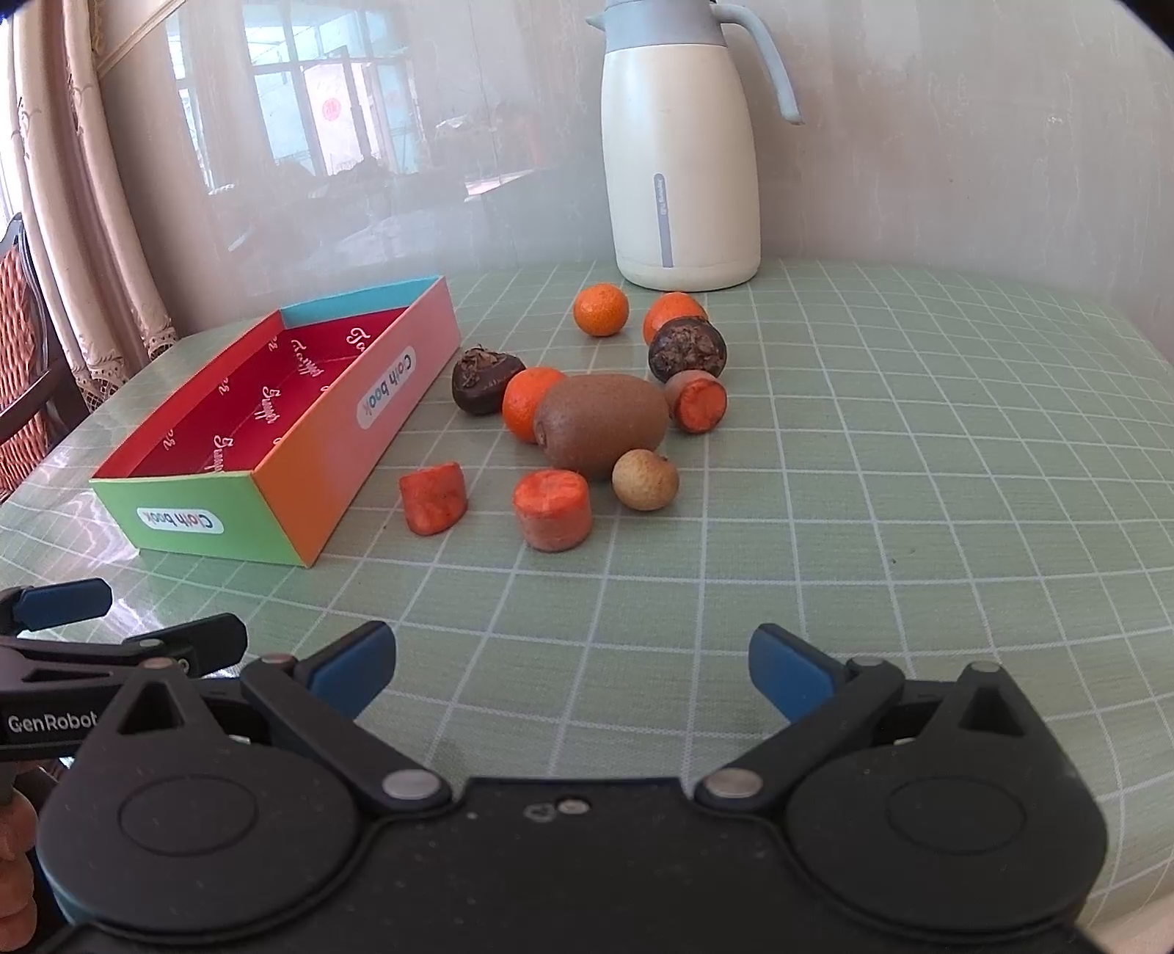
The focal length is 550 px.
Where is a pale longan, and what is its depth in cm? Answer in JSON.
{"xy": [644, 480], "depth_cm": 22.0}
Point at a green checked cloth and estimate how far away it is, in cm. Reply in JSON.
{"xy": [916, 478], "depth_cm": 22.3}
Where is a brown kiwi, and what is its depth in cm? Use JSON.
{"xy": [602, 422], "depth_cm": 23.0}
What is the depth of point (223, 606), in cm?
22.2
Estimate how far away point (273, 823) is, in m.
0.044
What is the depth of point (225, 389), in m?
0.368
